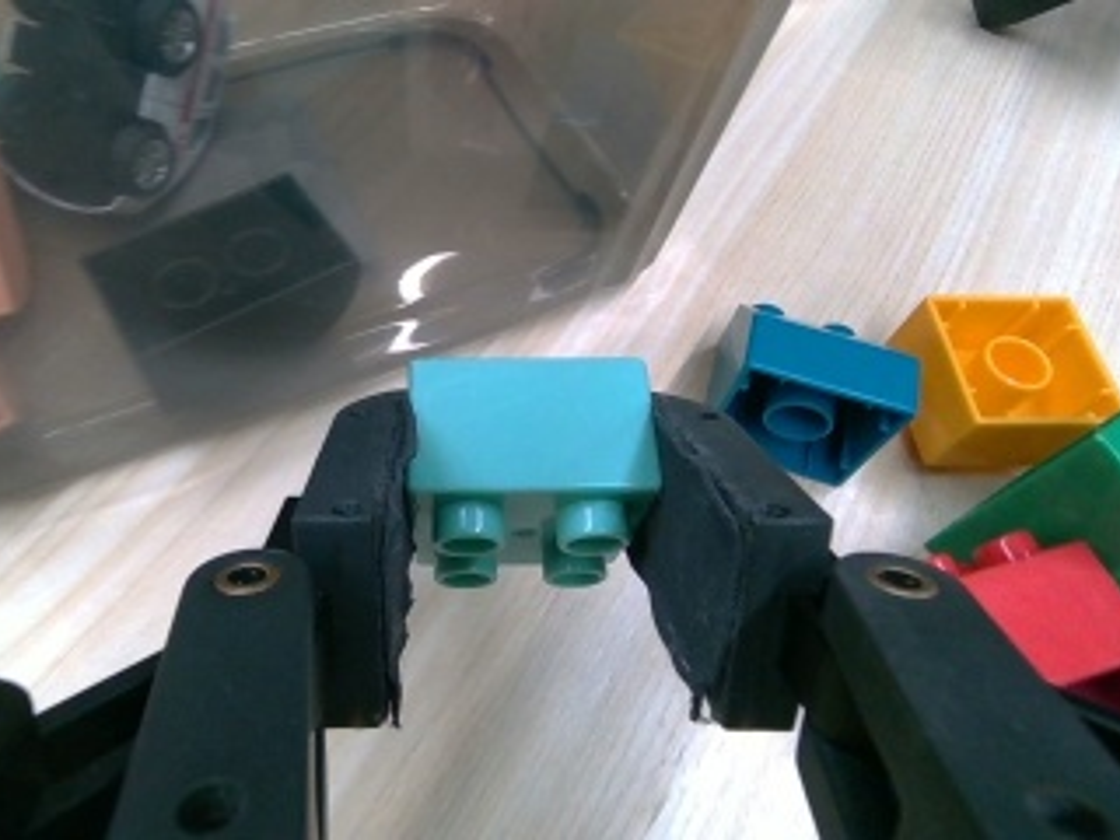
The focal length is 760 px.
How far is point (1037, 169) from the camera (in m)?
0.216
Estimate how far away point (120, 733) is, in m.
0.067
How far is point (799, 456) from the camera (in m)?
0.163
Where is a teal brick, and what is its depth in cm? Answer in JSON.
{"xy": [526, 460], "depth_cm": 9.6}
